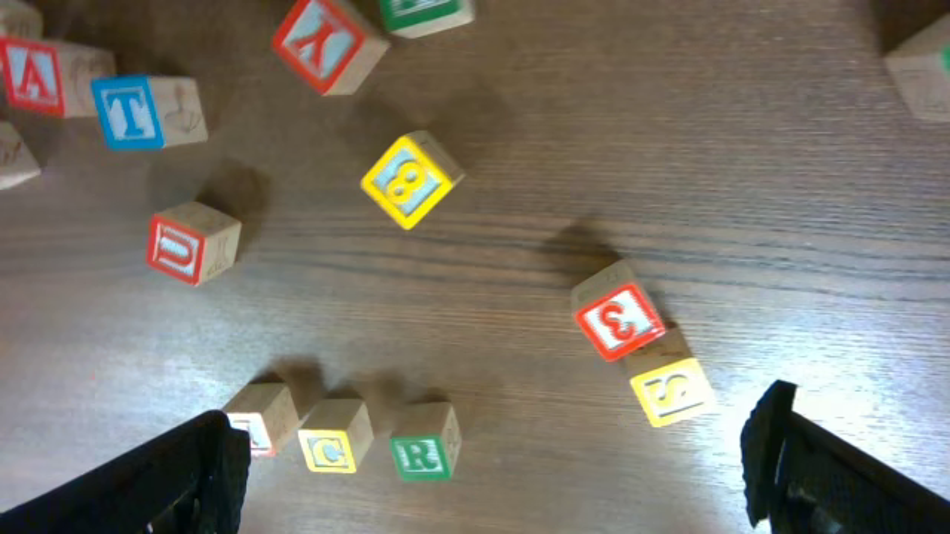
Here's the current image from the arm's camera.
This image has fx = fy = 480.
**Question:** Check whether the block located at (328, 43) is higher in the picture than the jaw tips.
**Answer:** Yes.

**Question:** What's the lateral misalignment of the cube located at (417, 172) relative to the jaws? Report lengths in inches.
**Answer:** From here, 0.9 in left.

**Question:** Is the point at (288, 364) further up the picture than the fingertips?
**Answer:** Yes.

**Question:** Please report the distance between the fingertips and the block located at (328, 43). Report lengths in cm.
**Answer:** It measures 16.8 cm.

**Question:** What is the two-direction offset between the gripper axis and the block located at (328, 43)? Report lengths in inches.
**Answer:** Shift 2.3 in left and 2.8 in up.

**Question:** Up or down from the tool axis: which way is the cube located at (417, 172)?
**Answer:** Go up.

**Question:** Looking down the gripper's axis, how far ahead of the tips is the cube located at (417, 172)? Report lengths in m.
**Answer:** 0.130 m forward.

